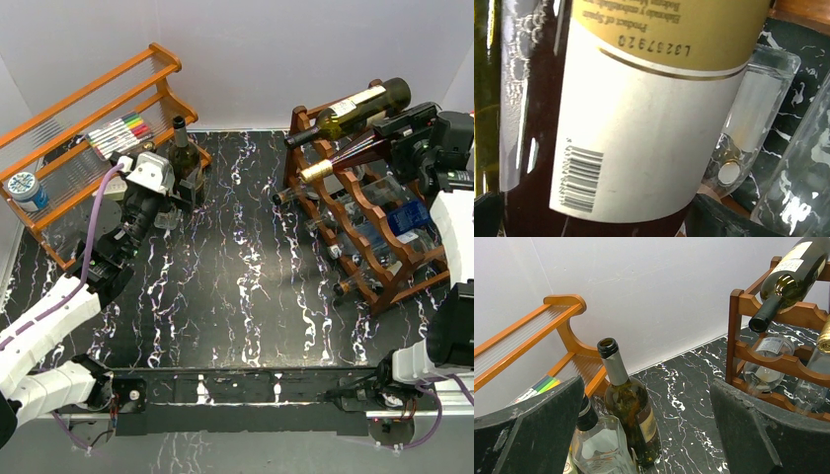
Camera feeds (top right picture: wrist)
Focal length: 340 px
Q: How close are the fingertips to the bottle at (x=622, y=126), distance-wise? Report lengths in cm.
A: The distance from the fingertips to the bottle at (x=622, y=126) is 7.3cm.
